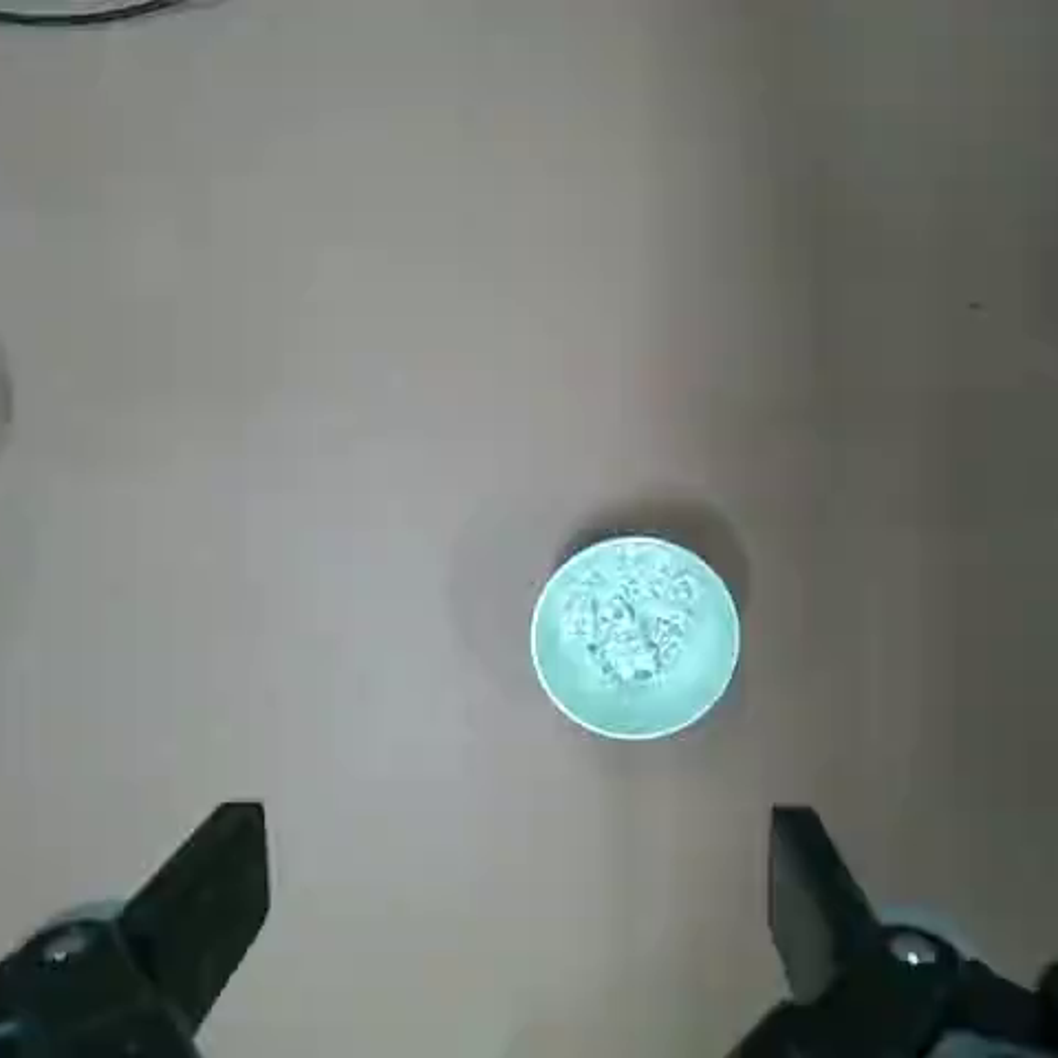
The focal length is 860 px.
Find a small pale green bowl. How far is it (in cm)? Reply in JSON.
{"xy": [655, 706], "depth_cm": 58.5}
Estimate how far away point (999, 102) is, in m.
0.555
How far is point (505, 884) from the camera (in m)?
0.635
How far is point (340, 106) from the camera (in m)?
0.565
